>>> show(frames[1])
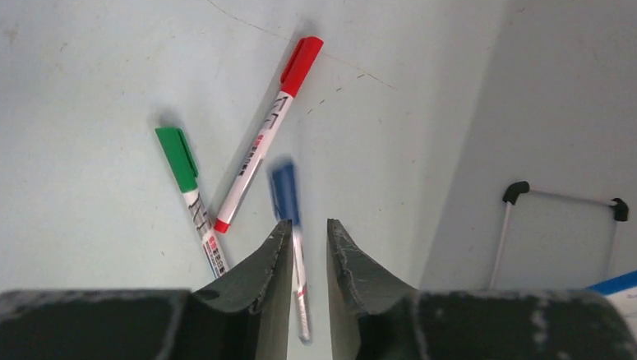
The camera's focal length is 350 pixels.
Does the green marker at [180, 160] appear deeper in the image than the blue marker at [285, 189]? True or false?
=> False.
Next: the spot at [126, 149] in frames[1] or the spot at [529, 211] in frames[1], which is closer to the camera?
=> spot at [126, 149] in frames[1]
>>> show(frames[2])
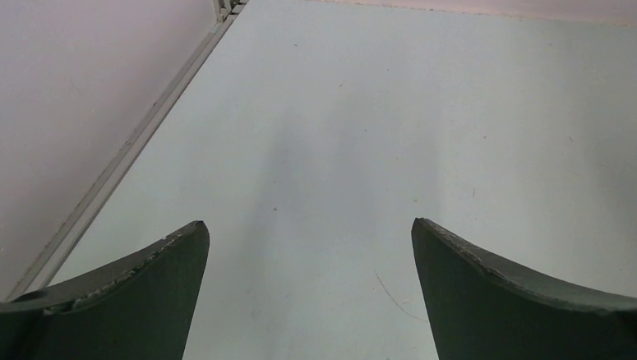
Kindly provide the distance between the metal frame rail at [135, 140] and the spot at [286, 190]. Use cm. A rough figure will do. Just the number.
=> 19
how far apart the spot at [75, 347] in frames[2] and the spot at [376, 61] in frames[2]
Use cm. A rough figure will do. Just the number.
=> 40
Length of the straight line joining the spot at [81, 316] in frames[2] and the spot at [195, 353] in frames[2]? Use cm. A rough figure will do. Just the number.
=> 18
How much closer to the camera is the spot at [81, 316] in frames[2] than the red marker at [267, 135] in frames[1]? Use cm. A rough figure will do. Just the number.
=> 16
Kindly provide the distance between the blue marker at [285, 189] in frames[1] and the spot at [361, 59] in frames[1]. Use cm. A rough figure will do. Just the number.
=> 11
